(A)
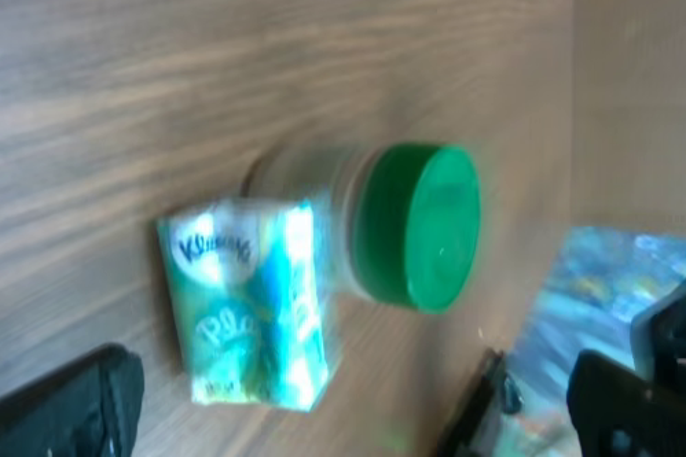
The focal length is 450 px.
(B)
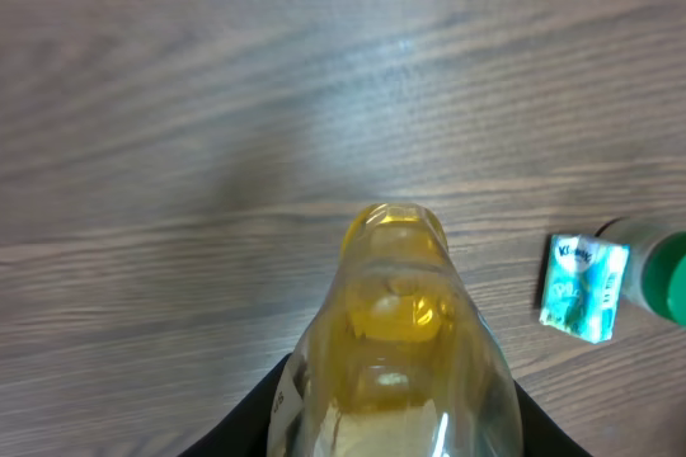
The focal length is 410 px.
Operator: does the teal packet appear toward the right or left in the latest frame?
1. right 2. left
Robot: 1. right
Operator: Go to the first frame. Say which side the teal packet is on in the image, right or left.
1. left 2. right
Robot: 1. left
